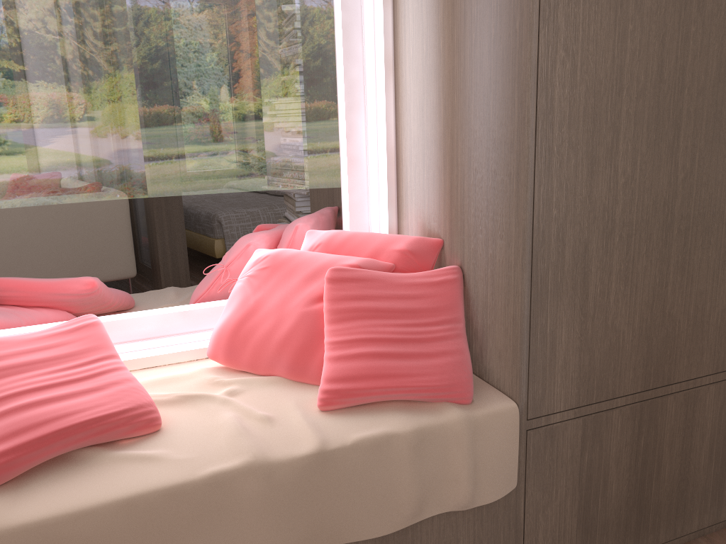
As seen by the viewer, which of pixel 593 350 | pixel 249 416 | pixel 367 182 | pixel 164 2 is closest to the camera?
pixel 249 416

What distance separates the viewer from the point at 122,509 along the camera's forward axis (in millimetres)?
1073

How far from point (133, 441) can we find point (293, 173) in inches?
34.7

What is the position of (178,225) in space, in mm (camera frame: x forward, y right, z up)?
(1725, -507, 127)

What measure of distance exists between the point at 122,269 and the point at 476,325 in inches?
37.3

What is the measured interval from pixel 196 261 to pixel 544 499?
109 cm

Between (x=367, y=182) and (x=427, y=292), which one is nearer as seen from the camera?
(x=427, y=292)

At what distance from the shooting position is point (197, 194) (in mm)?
1726

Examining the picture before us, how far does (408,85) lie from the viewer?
168 cm

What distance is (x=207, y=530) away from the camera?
114 cm

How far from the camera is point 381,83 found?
5.78ft

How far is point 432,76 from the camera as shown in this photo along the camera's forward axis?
5.11ft

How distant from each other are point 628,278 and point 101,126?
1.34 meters

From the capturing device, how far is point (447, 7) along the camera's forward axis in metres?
1.46

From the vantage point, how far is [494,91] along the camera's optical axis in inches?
52.1

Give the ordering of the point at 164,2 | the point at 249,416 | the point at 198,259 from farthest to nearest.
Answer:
1. the point at 198,259
2. the point at 164,2
3. the point at 249,416

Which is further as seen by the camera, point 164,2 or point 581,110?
point 164,2

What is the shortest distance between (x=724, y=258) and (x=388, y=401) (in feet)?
2.95

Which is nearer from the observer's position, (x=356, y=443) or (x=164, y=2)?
(x=356, y=443)

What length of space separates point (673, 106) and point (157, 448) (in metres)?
1.30

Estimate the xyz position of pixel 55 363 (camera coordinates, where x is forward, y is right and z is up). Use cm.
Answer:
(131, -64, -19)

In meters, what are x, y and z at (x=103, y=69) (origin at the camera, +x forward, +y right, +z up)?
(1.58, -0.65, 0.51)

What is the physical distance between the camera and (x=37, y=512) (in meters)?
1.04
